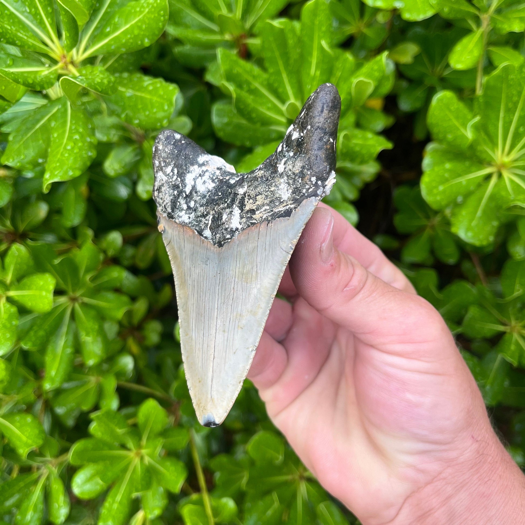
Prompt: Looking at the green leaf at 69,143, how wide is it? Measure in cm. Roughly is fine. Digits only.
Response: 2

